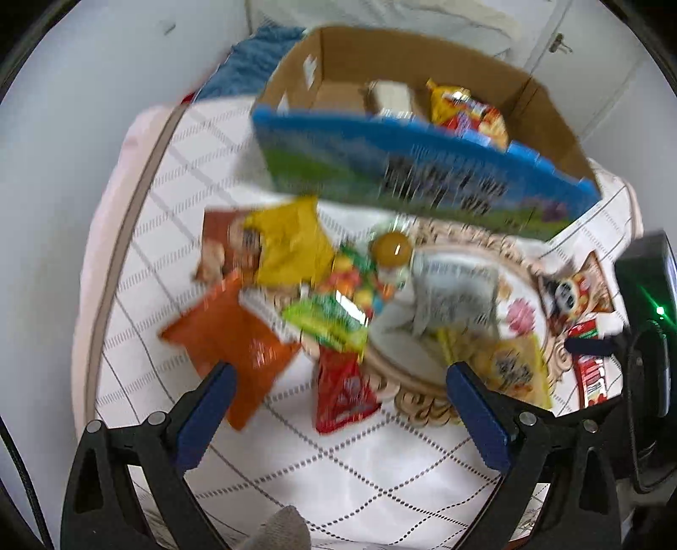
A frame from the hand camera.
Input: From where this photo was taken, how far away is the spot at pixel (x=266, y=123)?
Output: 0.155m.
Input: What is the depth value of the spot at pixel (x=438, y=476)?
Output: 0.183m.
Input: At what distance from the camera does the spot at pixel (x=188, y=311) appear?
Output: 0.182m.
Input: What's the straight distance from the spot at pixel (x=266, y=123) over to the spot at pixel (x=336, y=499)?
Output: 0.315m.
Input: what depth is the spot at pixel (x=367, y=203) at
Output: 0.250m.
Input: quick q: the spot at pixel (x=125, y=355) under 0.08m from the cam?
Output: No.
